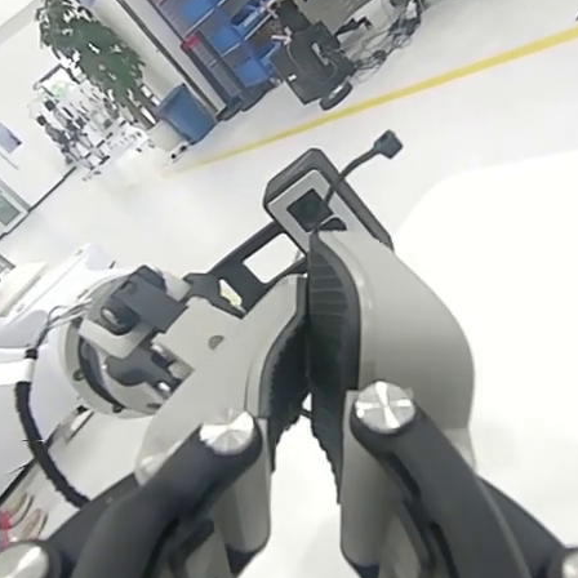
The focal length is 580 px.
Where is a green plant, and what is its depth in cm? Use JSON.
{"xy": [69, 29], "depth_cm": 527.7}
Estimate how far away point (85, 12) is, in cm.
532.3
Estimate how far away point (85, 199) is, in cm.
607.6
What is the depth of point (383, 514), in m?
0.084
